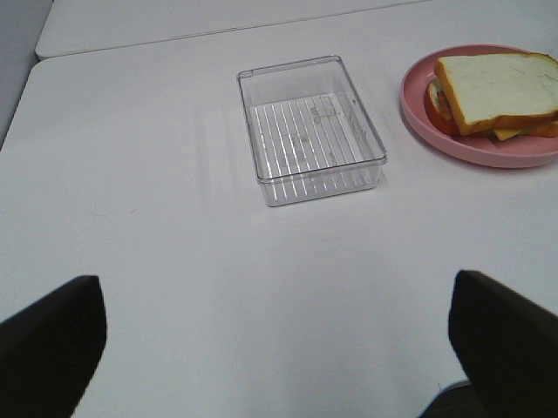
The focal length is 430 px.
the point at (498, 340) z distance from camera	9.9 centimetres
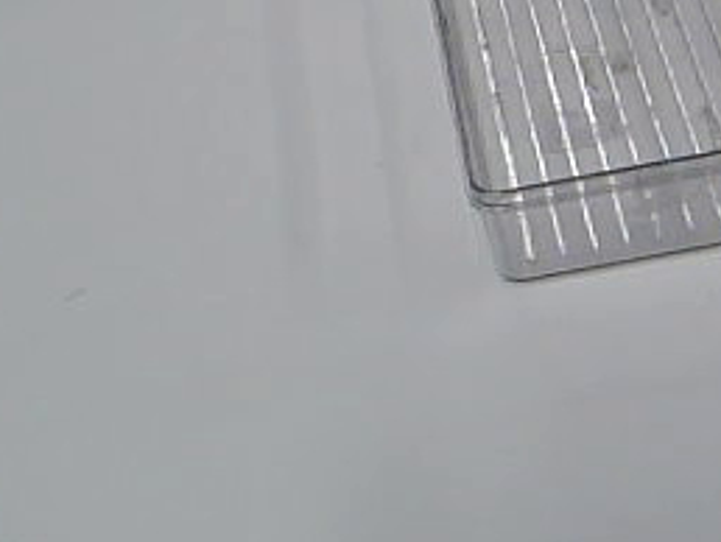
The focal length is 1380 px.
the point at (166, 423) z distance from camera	44.7 centimetres
